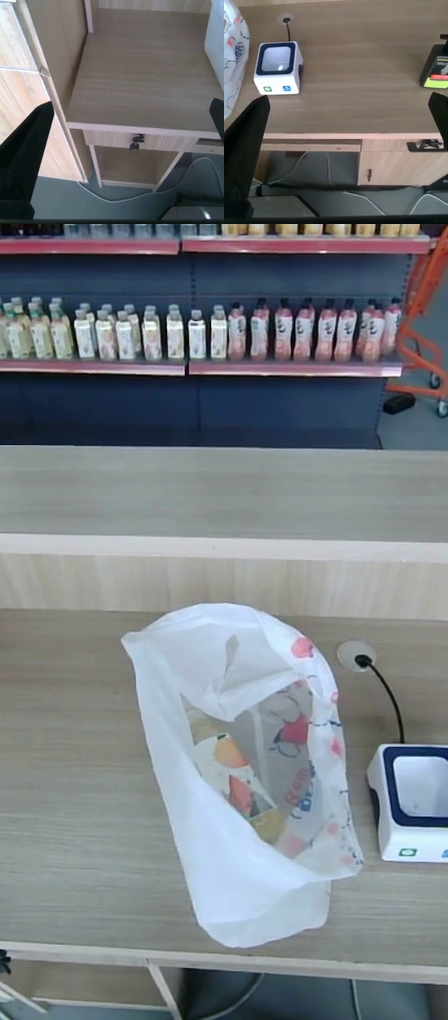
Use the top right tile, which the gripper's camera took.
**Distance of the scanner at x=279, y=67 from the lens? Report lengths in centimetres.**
Around 45 centimetres.

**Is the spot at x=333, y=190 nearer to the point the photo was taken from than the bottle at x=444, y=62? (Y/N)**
N.

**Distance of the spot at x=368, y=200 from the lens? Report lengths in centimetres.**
Around 102 centimetres.

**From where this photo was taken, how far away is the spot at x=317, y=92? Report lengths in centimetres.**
Around 48 centimetres.

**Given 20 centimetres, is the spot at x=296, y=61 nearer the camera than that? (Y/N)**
N.

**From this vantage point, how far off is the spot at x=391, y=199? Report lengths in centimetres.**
Around 101 centimetres.

